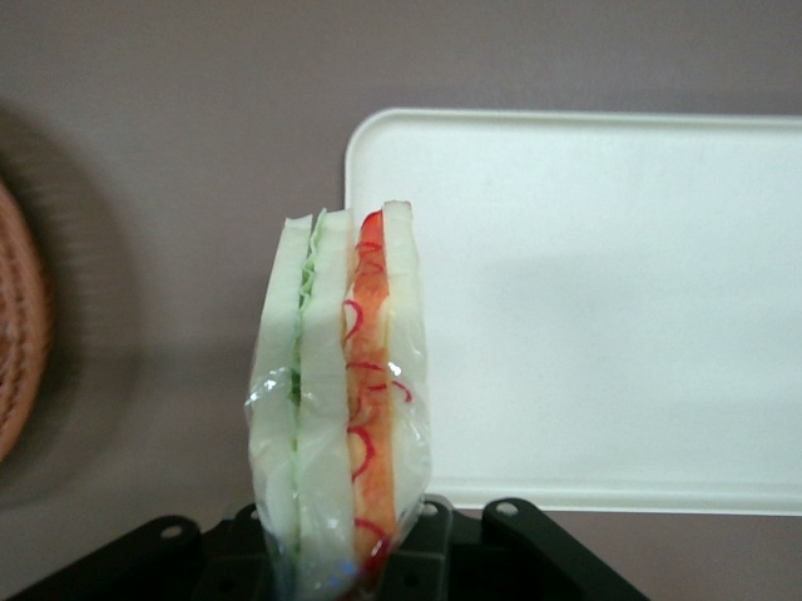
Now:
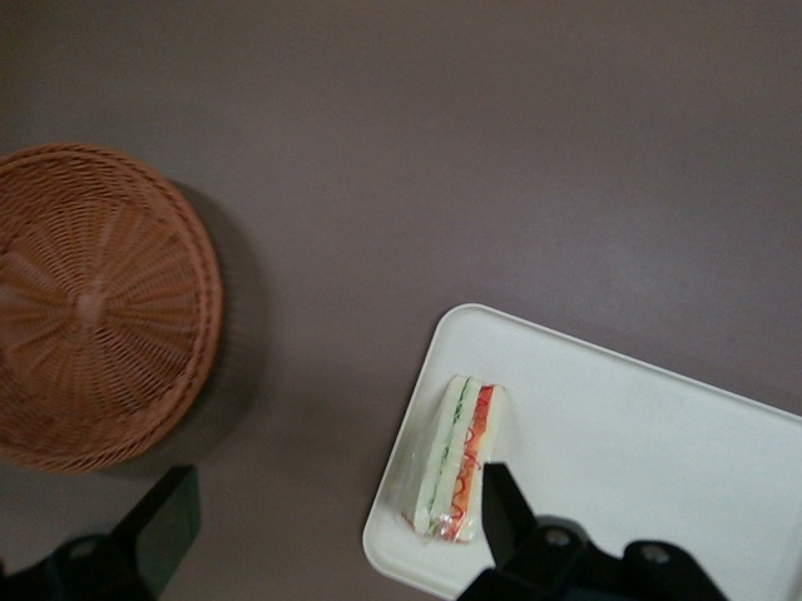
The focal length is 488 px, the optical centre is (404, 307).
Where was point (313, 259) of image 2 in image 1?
[148, 125]
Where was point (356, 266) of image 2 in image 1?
[210, 114]
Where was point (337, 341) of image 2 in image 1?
[222, 227]
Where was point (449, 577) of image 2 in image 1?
[467, 478]
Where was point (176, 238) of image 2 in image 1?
out of view
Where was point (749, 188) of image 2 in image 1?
out of view
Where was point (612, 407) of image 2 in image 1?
[611, 194]
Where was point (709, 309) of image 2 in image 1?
[707, 14]
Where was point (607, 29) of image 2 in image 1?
out of view
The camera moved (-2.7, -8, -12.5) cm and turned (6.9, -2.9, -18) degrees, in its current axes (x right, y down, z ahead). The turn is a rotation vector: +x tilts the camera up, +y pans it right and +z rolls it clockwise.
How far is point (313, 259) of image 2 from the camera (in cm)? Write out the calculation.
In image 1: (148, 125)
Lens distortion: small
With the camera's turn undone = (148, 125) rotated by (-6.9, 2.9, 18) degrees = (244, 131)
Shift in y = 131 − 259 = -128 px
Pixels from centre = 131 − 307 = -176 px
Depth = (focal length × move down − pixels from centre × move ahead) ÷ shift = (488 × (-8) − (-176) × (-12.5)) ÷ (-128) = (-3904 − 2200) ÷ (-128) = -6104 ÷ (-128) = 47.7 cm
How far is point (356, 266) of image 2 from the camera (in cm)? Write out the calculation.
In image 1: (210, 114)
Lens distortion: small
With the camera's turn undone = (210, 114) rotated by (-6.9, 2.9, 18) degrees = (301, 138)
Shift in y = 138 − 266 = -128 px
Pixels from centre = 138 − 307 = -169 px
Depth = (focal length × move down − pixels from centre × move ahead) ÷ shift = (488 × (-8) − (-169) × (-12.5)) ÷ (-128) = (-3904 − 2112.5) ÷ (-128) = -6016.5 ÷ (-128) = 47.0 cm
